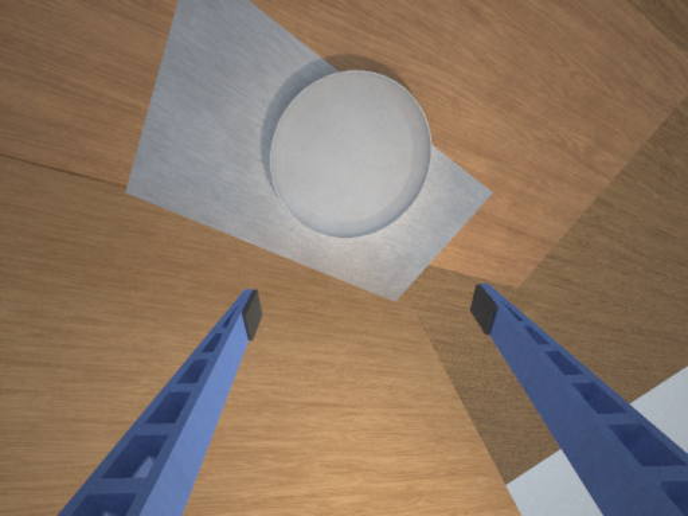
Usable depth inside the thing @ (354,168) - 0.03 m
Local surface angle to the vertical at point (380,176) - 90 deg
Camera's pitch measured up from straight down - 36 deg
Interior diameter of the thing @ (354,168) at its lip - 0.25 m
